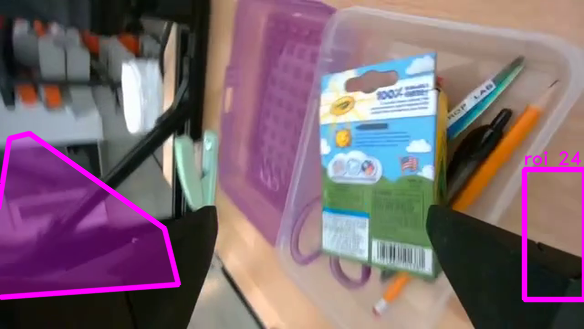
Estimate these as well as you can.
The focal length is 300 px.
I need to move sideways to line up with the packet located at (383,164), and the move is 39 mm to the right.
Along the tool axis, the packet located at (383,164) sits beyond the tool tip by 55 mm.
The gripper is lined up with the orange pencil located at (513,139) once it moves 99 mm to the right and 17 mm up.
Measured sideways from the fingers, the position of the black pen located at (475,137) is 87 mm to the right.
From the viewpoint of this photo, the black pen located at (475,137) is 158 mm away.
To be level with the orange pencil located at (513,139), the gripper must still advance 45 mm.
